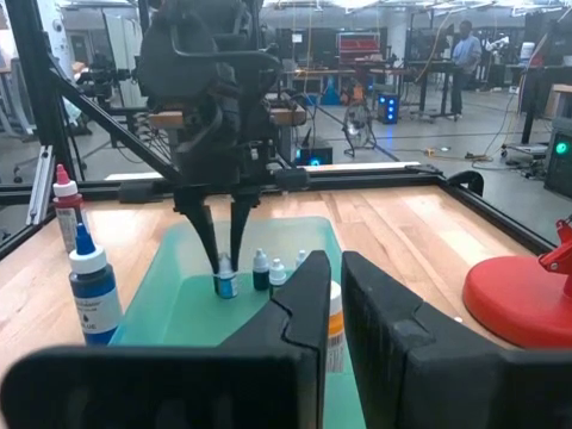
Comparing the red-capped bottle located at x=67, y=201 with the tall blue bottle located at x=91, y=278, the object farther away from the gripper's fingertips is the red-capped bottle.
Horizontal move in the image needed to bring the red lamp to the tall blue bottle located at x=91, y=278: left.
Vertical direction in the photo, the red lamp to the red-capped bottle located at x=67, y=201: up.
